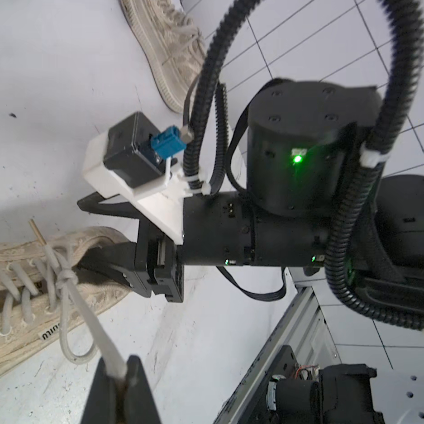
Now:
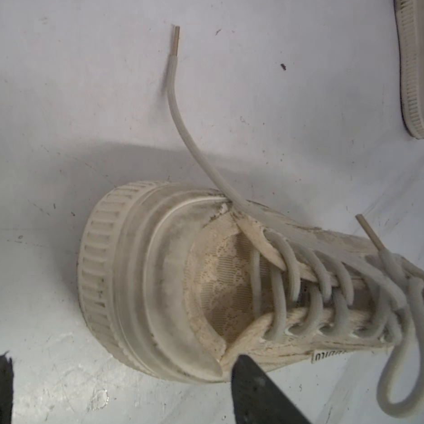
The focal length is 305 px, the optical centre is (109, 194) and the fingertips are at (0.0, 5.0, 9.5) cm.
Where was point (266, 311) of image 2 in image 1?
out of view
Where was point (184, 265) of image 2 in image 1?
out of view
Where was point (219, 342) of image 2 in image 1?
out of view
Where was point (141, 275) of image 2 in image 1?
out of view
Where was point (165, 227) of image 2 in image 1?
out of view
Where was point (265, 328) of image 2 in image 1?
out of view
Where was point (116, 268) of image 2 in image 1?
out of view
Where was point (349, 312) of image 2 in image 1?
[31, 301]
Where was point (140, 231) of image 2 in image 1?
out of view
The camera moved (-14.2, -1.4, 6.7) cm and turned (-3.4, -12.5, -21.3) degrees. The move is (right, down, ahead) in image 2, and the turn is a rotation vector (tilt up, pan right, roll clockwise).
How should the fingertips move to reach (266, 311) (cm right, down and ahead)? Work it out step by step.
Same point in image 1: out of view, so can't triangulate
Depth by eye ~ 15.0 cm
Right of the camera ~ 7.7 cm
Down from the camera ~ 5.3 cm
From the fingertips = (right, down, depth) - fingertips = (7.7, 5.3, 15.0) - (0.0, 5.0, 9.5) = (7.7, 0.3, 5.5) cm
Between the fingers? no
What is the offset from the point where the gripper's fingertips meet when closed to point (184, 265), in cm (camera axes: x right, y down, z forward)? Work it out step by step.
Same point in image 1: out of view, so can't triangulate
Depth by eye ~ 12.7 cm
Right of the camera ~ 3.1 cm
Down from the camera ~ 2.7 cm
From the fingertips = (right, down, depth) - fingertips = (3.1, 2.7, 12.7) - (0.0, 5.0, 9.5) = (3.1, -2.3, 3.2) cm
Between the fingers? no
